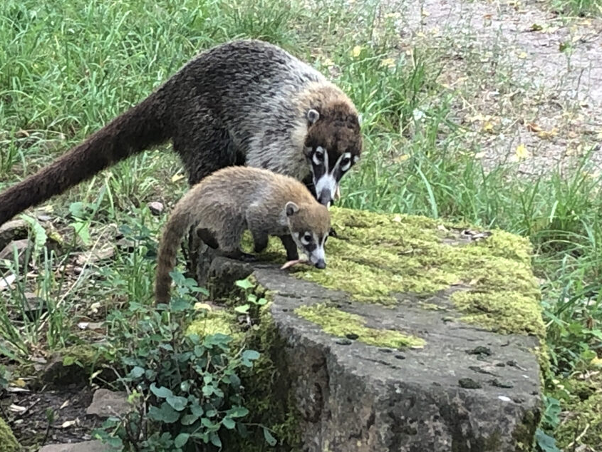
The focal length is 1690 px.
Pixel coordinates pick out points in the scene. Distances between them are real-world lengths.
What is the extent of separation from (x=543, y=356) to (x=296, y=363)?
0.81 m

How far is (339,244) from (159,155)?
4702 mm

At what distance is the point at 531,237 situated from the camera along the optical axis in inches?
360

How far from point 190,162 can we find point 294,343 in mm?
3707

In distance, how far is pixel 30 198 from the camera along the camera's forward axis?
7.98 metres

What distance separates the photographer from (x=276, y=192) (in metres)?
6.19

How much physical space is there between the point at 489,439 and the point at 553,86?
1026 cm

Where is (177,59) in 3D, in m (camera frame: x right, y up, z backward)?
(-0.92, 1.24, -12.58)

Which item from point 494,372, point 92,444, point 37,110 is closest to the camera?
point 494,372

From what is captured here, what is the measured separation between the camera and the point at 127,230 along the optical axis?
6979mm

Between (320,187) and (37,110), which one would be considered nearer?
(320,187)

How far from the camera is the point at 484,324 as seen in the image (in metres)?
5.35

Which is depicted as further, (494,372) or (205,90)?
(205,90)

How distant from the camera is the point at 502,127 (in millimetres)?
12885

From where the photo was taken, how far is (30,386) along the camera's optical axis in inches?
261

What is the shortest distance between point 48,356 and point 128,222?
95.1 inches

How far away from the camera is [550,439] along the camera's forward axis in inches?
203

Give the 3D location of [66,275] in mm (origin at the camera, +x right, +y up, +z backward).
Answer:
(-1214, -257, -8740)

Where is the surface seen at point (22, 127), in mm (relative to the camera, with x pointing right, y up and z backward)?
(-1852, 656, -11216)

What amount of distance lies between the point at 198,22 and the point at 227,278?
25.2 ft

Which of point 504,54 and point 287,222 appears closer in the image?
point 287,222

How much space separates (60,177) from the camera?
8225 mm

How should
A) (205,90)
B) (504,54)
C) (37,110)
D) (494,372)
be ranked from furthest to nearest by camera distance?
(504,54) > (37,110) > (205,90) > (494,372)
